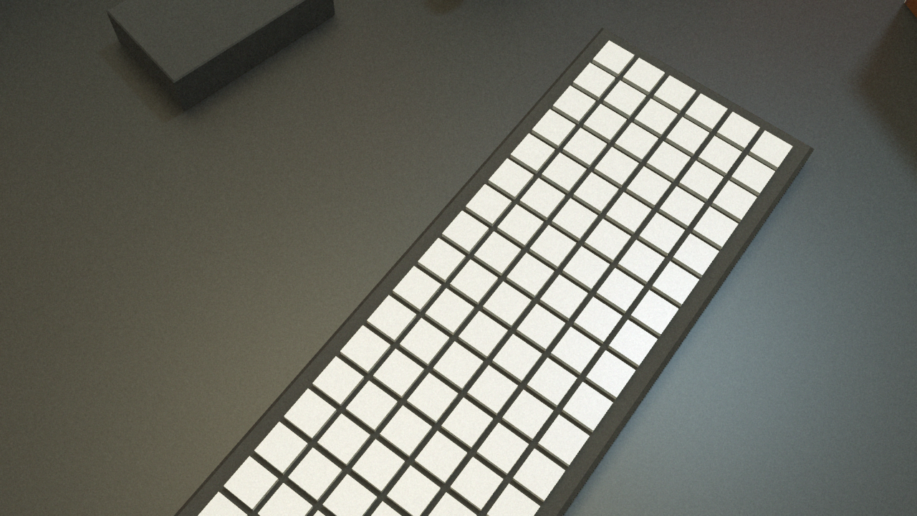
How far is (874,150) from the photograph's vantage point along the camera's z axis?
20.40 inches

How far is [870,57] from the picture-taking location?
547 mm

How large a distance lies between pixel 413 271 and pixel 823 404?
0.200 metres

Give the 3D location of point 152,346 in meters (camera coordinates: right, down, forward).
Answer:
(-0.142, 0.041, 0.455)

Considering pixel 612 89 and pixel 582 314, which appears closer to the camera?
pixel 582 314

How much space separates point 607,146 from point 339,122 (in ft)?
0.460

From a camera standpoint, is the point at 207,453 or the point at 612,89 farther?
the point at 612,89

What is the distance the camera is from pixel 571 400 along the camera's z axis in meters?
0.431

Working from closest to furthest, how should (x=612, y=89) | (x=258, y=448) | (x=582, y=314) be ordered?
(x=258, y=448) → (x=582, y=314) → (x=612, y=89)

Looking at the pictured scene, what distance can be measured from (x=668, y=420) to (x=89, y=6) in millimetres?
384

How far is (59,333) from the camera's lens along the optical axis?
1.496 ft

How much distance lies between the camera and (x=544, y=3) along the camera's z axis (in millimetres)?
557

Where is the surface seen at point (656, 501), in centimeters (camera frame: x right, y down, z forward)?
(8.7, 10.7, 42.9)

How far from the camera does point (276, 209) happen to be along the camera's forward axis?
49.0 centimetres

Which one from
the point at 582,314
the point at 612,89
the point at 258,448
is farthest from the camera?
the point at 612,89

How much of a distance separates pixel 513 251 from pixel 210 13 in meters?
0.207

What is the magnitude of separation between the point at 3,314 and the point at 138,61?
154mm

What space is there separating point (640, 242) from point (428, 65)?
15.6 cm

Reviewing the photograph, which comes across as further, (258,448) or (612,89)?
(612,89)

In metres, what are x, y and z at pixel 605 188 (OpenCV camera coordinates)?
(0.072, -0.034, 0.482)

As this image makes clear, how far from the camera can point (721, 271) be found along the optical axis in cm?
46.6

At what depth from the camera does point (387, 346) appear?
440mm

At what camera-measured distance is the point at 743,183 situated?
0.486 meters
